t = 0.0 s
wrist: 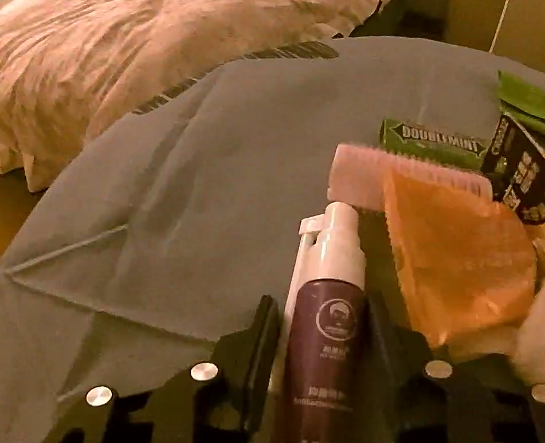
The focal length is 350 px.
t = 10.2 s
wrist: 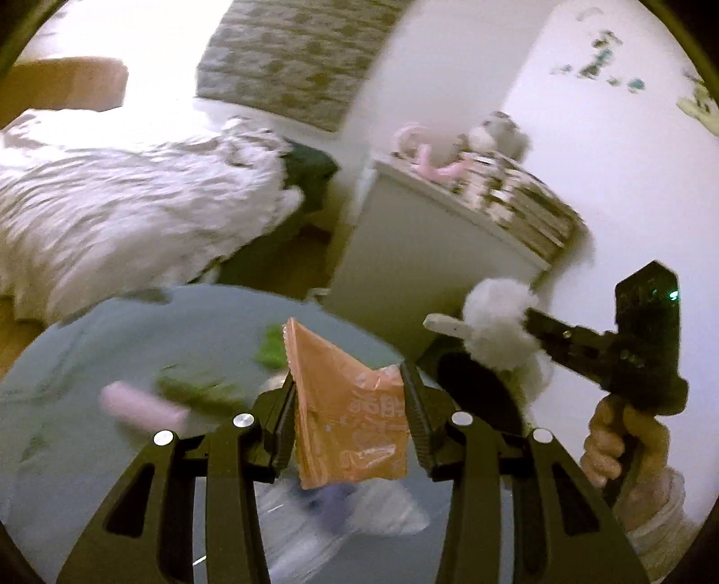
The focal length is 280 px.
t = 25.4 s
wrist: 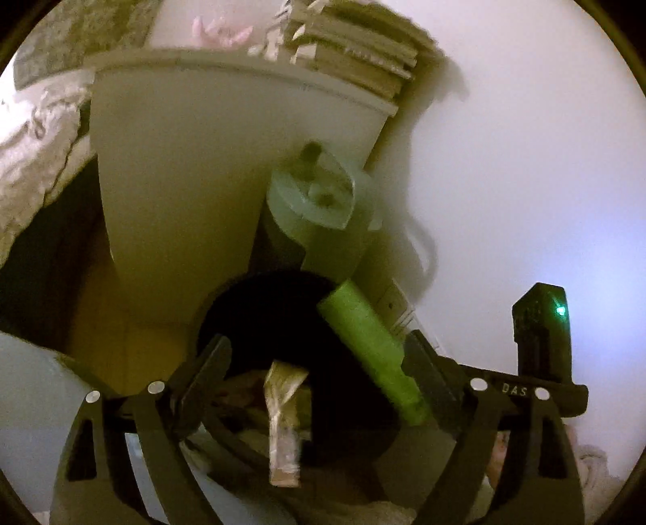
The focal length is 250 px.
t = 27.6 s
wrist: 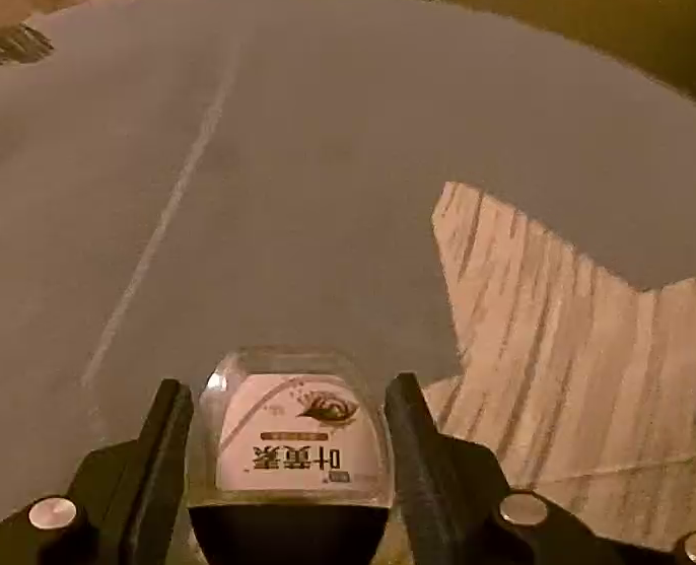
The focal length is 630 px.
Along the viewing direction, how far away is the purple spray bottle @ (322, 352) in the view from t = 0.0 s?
9.9 cm
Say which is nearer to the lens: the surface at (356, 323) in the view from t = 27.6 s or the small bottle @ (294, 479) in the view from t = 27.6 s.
the small bottle @ (294, 479) in the view from t = 27.6 s
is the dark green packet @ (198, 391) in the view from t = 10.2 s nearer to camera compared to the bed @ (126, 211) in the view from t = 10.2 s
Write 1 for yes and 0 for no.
1
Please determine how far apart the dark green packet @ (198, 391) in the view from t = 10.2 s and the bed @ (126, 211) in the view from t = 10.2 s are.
48.2 cm
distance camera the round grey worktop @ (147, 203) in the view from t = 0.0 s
15.6 cm
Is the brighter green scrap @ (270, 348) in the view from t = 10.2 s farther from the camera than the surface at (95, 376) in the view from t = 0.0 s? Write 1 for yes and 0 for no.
1
